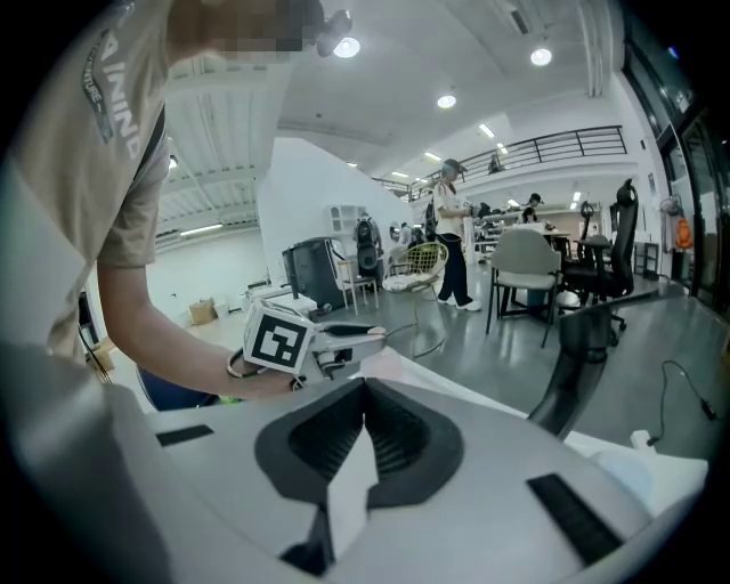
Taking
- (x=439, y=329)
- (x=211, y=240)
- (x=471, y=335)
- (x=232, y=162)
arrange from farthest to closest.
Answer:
(x=211, y=240)
(x=232, y=162)
(x=439, y=329)
(x=471, y=335)

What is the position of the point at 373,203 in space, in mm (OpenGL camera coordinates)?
(144, 2102, -3784)

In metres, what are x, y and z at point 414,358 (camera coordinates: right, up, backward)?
(0.324, -0.453, -1.121)

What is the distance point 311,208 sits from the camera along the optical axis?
3.021m

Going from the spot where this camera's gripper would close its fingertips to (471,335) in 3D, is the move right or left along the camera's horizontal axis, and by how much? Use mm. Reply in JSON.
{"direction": "right", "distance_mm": 840}

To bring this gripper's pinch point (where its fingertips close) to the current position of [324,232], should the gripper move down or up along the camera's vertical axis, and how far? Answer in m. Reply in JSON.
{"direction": "up", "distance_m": 1.248}

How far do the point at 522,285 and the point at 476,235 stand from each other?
496.4 centimetres

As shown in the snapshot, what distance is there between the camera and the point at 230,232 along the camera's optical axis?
12.879 ft

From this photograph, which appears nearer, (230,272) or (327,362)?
(327,362)

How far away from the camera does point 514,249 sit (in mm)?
839

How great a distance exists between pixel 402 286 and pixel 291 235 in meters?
2.495

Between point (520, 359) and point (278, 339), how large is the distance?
4.255ft

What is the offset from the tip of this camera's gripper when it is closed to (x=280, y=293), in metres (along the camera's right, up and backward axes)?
(-0.920, 0.044, -1.607)

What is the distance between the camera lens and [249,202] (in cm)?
340.6

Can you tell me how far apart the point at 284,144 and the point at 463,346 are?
4295mm

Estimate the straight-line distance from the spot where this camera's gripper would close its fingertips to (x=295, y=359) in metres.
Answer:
0.106

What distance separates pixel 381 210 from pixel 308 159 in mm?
1991

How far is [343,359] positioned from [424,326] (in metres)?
1.458

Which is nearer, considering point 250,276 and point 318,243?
point 318,243

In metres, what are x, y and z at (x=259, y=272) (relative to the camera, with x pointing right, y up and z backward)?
(-3.101, 0.601, -4.468)

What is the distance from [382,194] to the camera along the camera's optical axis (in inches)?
154.49

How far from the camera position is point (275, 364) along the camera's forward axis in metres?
0.171

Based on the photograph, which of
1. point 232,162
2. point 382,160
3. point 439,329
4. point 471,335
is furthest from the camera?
point 382,160

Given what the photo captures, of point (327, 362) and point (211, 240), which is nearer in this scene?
point (327, 362)

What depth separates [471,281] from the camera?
291.0 cm

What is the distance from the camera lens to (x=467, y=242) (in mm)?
4868

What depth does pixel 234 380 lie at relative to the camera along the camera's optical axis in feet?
0.559
